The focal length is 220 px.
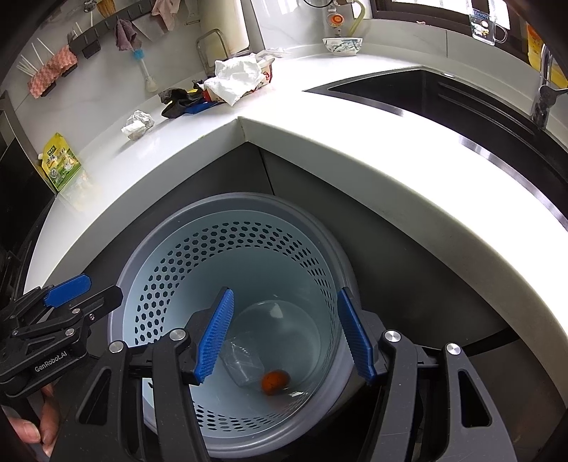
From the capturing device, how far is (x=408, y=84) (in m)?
0.319

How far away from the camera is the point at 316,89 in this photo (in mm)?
240

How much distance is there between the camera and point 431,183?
107 millimetres

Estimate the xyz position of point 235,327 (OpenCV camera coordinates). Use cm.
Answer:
(-9.4, 15.8, 38.0)

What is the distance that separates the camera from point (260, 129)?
205 mm

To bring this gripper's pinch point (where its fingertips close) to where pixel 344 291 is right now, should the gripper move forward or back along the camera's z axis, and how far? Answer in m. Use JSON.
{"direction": "back", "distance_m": 0.020}

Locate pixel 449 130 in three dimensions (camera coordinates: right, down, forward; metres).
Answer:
(0.151, -0.103, 0.139)

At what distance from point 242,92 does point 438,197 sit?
0.245m

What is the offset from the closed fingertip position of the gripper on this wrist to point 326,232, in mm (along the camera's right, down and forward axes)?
(34, -45, 58)

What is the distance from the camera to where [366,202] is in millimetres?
149

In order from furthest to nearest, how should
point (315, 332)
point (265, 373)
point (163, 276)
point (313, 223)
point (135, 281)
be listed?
point (315, 332) → point (265, 373) → point (163, 276) → point (135, 281) → point (313, 223)

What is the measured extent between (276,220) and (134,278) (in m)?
0.189

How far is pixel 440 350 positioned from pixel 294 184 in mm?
240

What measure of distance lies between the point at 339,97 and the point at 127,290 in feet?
1.107

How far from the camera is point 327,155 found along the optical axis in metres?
0.152

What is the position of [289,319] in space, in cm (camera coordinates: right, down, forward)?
(0.8, 13.8, 37.6)

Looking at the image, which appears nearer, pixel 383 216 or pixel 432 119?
pixel 383 216

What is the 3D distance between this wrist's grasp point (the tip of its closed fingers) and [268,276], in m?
0.228

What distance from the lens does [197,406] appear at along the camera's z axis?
0.179 m

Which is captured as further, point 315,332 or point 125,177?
point 315,332

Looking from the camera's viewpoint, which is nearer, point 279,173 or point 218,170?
point 218,170

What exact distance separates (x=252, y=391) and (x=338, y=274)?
28.5 centimetres

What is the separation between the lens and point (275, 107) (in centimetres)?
21.5

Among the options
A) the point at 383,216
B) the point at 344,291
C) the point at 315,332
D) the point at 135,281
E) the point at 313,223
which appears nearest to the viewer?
the point at 344,291

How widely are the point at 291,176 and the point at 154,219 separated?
0.588ft

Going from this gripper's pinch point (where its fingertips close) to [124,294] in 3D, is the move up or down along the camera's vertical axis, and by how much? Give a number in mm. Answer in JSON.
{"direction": "down", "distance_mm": 25}

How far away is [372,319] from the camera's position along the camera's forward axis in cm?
8.6
